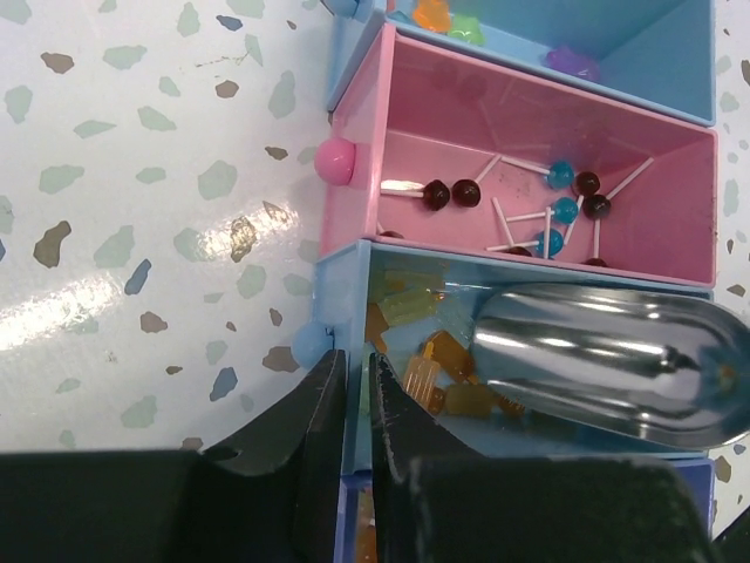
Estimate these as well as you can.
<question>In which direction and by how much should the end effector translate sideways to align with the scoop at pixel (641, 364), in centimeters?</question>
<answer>right by 10.9 centimeters</answer>
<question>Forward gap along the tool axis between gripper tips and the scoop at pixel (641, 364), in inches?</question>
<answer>0.5 inches</answer>
